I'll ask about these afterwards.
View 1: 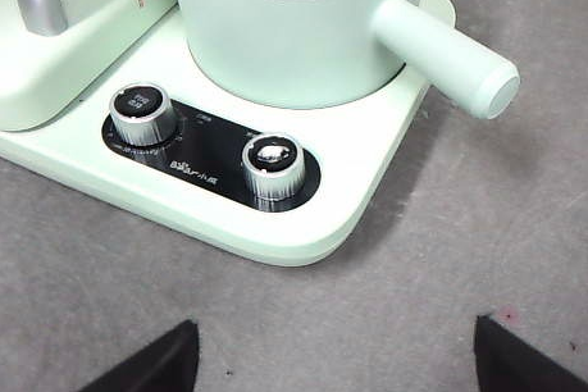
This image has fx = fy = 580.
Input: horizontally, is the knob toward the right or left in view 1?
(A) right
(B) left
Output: B
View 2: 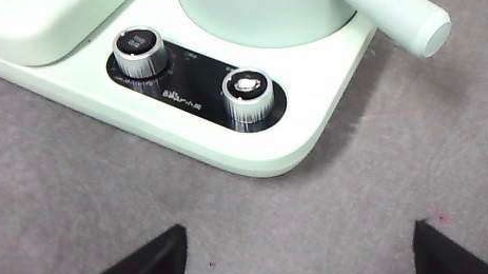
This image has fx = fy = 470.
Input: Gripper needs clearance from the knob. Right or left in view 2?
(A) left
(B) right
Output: B
